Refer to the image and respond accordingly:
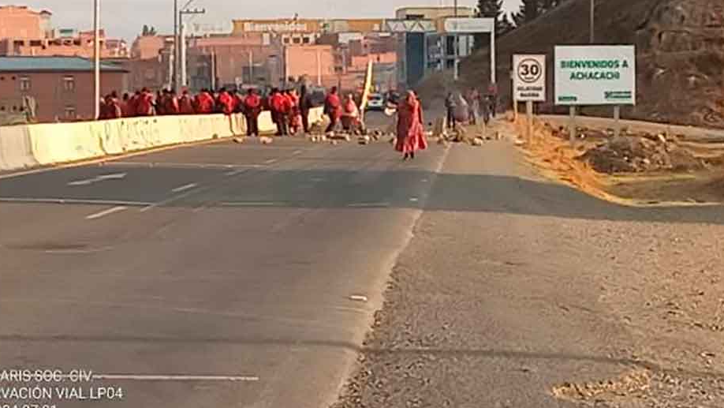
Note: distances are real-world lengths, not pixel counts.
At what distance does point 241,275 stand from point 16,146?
62.1 ft

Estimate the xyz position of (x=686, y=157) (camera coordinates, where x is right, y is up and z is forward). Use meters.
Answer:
(10.39, 1.49, 46.48)

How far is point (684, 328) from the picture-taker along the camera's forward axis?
1150cm

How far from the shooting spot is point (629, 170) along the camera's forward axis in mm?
43328

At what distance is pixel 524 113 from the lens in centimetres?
7760

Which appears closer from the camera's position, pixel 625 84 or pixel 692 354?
pixel 692 354

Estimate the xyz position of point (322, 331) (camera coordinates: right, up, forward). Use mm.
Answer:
(-294, -945, 10745)

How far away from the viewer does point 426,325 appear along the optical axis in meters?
11.1

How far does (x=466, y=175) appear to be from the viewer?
3026 centimetres

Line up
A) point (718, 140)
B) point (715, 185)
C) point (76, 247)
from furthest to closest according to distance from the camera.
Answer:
1. point (718, 140)
2. point (715, 185)
3. point (76, 247)

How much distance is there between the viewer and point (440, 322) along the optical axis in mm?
11283

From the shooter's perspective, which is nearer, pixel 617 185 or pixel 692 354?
pixel 692 354

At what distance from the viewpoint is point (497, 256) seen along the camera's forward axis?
16.2 meters

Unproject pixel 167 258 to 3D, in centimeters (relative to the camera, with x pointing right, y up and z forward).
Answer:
(-200, -56, 1497)

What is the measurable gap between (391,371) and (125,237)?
8.17 m

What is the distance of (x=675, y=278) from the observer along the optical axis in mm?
14903

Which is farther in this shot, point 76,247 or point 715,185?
point 715,185

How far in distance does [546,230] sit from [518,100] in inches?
1386

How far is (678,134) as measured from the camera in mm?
67219

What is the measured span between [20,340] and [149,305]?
6.20 feet

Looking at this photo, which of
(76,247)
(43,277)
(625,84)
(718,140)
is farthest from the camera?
(718,140)

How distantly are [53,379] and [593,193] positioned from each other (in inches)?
879

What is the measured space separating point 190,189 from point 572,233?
8.23 meters
